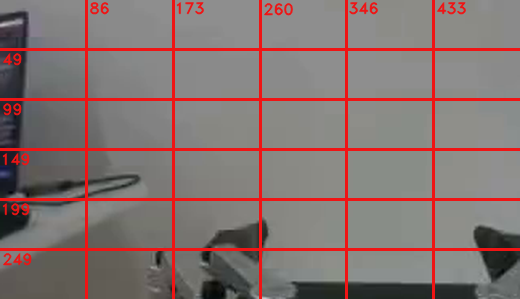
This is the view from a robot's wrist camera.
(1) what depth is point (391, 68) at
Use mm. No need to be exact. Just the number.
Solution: 699
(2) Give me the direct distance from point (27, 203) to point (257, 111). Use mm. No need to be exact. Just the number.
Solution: 307
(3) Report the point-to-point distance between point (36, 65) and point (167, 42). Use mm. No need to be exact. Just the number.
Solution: 227
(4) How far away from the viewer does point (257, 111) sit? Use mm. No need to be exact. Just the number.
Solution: 776
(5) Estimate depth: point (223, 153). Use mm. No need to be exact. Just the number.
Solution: 805
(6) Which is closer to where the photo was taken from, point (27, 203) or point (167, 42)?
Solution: point (27, 203)
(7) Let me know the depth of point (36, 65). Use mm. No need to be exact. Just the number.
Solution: 886
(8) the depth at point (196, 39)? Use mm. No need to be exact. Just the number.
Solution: 790
